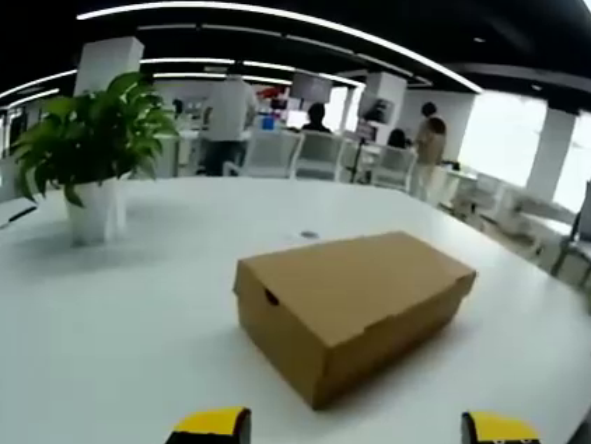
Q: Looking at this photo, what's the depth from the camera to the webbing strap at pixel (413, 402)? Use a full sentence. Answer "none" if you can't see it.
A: none
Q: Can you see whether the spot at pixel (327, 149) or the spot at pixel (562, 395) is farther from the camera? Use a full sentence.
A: Between the spot at pixel (327, 149) and the spot at pixel (562, 395), the more distant from the lens is the spot at pixel (327, 149).
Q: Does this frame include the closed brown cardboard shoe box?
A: yes
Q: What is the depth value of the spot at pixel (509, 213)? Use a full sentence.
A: The spot at pixel (509, 213) lies at roughly 371.7cm from the camera.
